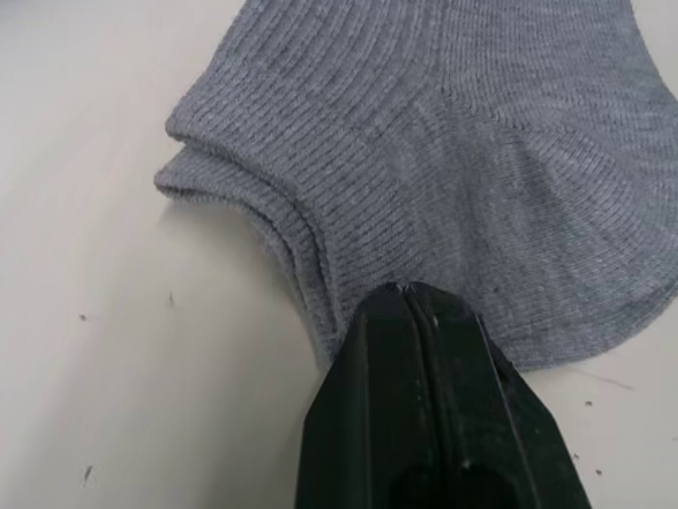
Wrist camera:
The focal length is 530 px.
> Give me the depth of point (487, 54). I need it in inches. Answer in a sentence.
In camera coordinates, point (487, 54) has a depth of 4.4 inches.
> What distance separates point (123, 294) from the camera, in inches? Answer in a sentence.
The estimated depth of point (123, 294) from the camera is 4.3 inches.
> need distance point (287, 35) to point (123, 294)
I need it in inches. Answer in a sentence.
The distance separating point (287, 35) and point (123, 294) is roughly 2.4 inches.
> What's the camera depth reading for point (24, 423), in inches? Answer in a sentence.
The camera sees point (24, 423) at a depth of 4.0 inches.
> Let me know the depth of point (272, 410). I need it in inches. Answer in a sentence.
The photo places point (272, 410) at a depth of 3.8 inches.
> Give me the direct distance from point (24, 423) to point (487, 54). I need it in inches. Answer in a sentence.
Point (24, 423) and point (487, 54) sit about 4.6 inches from each other.
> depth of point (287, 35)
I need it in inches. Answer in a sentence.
Point (287, 35) sits 4.1 inches from the camera.
